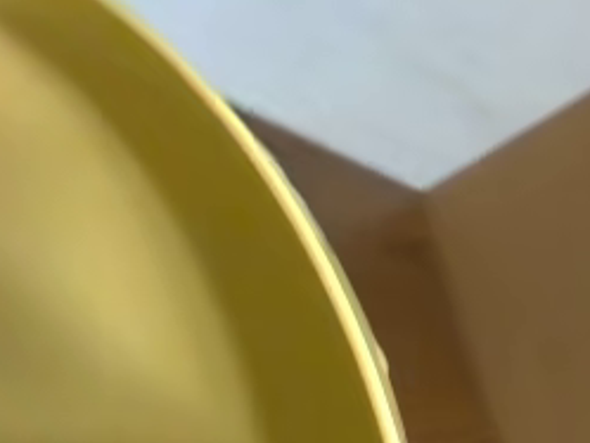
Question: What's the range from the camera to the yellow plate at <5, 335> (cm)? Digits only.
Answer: 13.5

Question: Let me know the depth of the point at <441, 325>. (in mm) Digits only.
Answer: 764

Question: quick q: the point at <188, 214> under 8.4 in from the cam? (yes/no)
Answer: yes

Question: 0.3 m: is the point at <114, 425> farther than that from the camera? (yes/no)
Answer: no

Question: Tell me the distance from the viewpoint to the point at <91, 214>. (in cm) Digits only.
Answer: 12.7

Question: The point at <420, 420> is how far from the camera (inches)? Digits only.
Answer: 25.6

